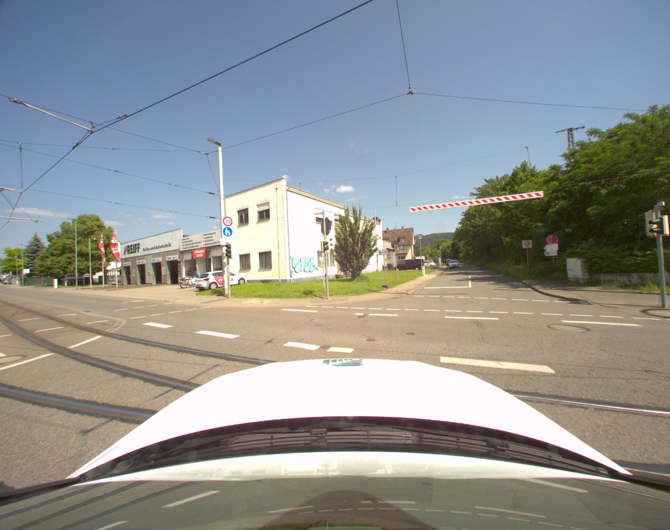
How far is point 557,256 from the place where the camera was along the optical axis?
678 inches

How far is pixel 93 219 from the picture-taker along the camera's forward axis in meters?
44.4

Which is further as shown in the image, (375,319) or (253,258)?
(253,258)

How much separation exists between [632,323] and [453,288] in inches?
349

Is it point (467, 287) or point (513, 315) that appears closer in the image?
point (513, 315)

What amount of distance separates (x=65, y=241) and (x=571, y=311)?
61777 mm

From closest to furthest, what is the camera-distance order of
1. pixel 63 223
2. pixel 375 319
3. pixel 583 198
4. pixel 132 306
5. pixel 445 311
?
pixel 375 319 → pixel 445 311 → pixel 132 306 → pixel 583 198 → pixel 63 223

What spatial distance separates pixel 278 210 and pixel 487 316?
1784cm

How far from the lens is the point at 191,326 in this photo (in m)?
7.32

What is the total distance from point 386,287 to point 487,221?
24980 millimetres

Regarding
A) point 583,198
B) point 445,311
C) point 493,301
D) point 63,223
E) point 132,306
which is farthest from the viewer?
point 63,223

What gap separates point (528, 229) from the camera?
66.2 ft

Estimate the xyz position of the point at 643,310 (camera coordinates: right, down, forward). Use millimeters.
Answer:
(9643, 1457, 7954)

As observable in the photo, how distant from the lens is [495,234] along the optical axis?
34.1 m

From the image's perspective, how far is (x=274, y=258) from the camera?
21.6 metres

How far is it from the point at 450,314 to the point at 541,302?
14.6 feet

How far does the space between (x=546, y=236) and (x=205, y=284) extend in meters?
24.7

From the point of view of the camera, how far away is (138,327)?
25.0ft

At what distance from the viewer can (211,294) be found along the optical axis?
664 inches

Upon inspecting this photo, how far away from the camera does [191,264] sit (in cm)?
3023

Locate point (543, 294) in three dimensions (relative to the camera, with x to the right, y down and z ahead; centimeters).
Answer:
(936, 141, 1150)

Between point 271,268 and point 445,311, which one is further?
point 271,268

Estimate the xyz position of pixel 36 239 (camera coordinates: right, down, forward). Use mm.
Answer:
(-75005, -5824, 62037)
